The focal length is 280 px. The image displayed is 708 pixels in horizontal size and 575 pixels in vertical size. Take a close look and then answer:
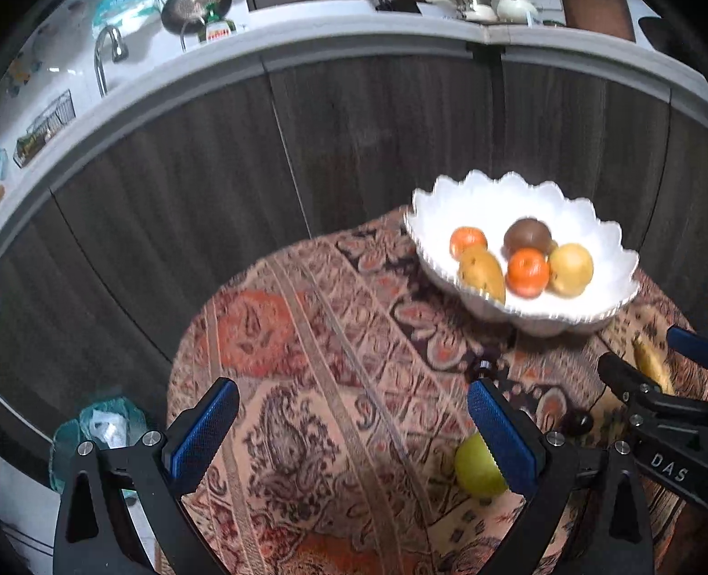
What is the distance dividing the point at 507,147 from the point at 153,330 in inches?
32.63

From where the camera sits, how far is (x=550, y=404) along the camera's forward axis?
17.5 cm

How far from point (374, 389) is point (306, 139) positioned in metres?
0.368

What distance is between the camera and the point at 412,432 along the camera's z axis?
0.186 m

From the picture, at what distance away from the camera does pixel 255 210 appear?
1.385 ft

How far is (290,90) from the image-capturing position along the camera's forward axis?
32.8 cm

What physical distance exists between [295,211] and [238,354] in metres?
0.272

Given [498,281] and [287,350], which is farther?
[287,350]

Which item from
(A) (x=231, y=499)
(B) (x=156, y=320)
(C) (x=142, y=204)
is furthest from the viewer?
(B) (x=156, y=320)

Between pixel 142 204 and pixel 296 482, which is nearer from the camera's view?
pixel 296 482

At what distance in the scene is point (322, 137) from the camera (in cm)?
39.4

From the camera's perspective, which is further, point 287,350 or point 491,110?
point 491,110

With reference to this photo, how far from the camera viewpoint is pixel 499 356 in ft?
0.725

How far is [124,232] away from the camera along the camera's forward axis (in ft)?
1.091

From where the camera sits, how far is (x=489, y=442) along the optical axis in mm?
81

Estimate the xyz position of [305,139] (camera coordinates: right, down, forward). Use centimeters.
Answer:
(-7.5, -23.1, 38.6)

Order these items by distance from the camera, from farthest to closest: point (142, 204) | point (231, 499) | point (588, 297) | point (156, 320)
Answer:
point (156, 320) → point (142, 204) → point (588, 297) → point (231, 499)

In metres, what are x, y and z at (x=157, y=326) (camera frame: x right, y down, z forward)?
(-0.394, 0.074, 0.453)

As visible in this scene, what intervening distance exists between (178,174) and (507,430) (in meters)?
0.460

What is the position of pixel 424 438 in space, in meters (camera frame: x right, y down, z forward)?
(0.053, 0.111, 0.180)

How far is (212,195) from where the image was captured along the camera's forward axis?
377 mm

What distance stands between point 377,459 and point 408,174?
47.2cm

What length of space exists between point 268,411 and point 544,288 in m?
0.293
